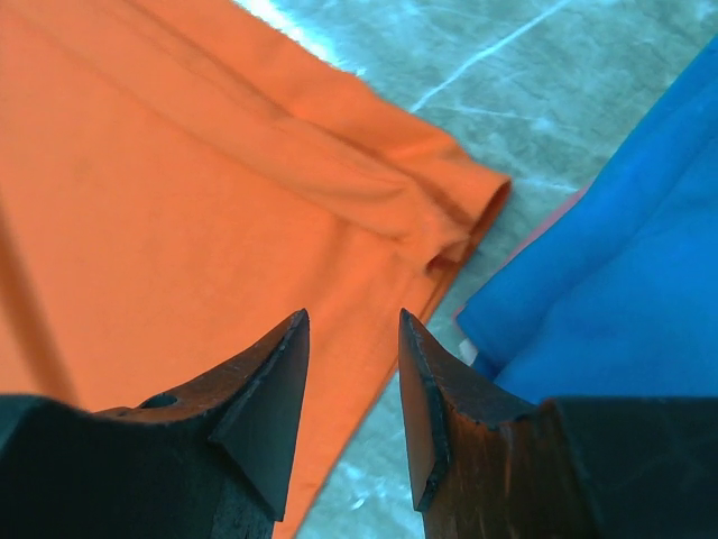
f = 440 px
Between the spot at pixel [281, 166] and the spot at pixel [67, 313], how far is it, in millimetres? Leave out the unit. 159
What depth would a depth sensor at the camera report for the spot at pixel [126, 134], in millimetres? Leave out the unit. 230
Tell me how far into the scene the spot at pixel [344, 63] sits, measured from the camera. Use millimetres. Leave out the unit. 212
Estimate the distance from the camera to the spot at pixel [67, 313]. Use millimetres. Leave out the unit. 255
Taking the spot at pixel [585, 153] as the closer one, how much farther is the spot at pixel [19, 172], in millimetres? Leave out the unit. 36
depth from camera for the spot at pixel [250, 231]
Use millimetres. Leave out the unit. 231
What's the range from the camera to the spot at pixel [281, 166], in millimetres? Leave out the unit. 212
